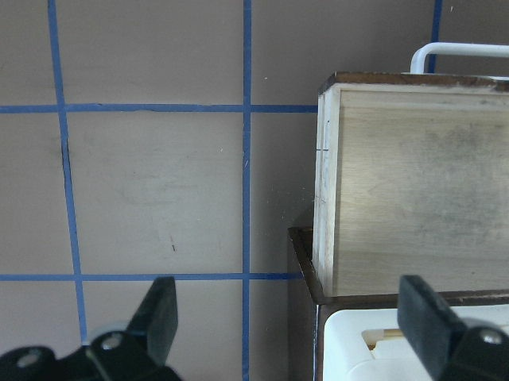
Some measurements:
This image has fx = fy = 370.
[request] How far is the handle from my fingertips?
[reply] 28.6 cm
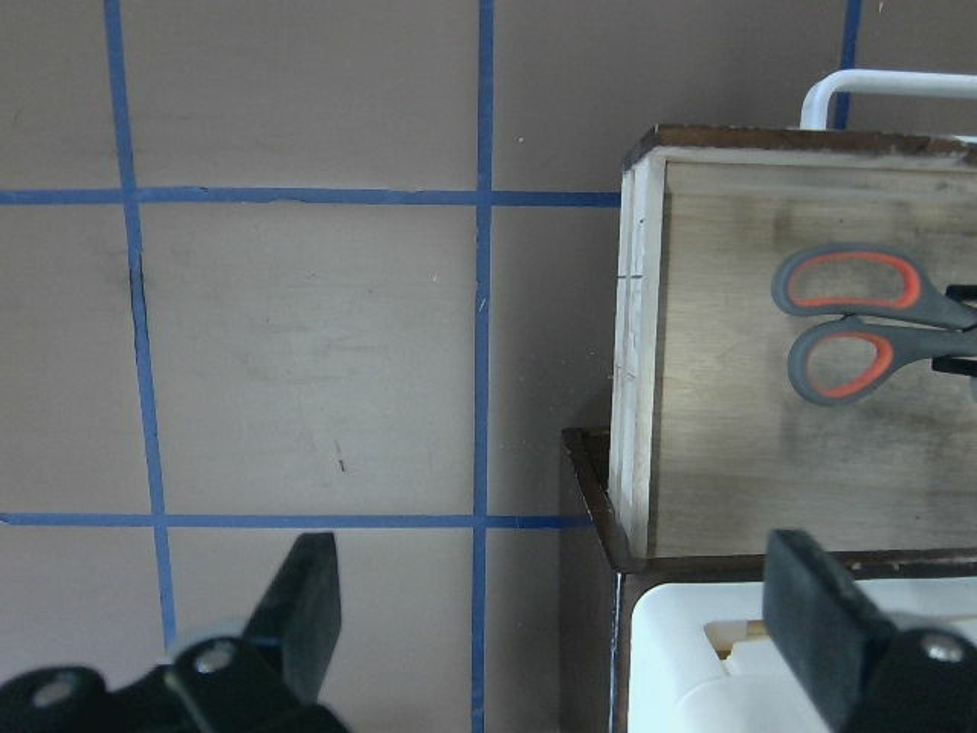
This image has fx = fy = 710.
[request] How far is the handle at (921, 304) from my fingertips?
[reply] 32.0 cm
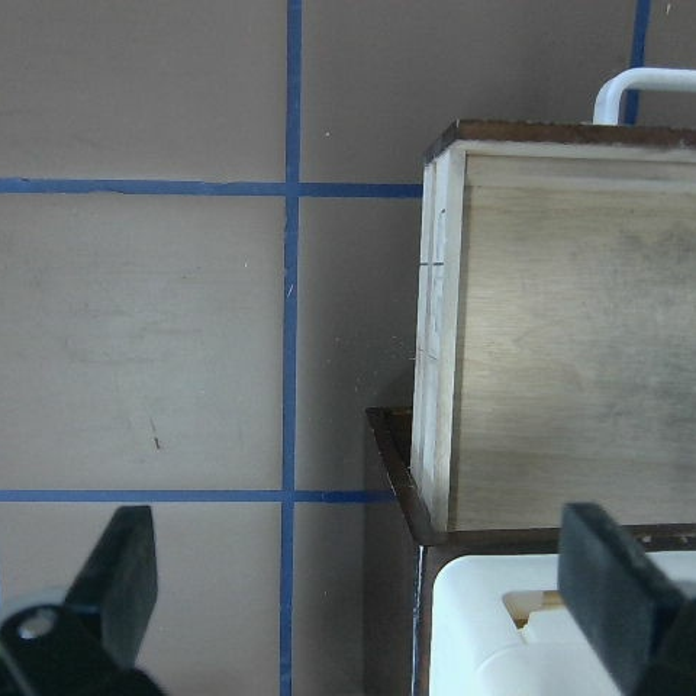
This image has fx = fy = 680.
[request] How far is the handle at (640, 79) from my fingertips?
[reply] 29.0 cm
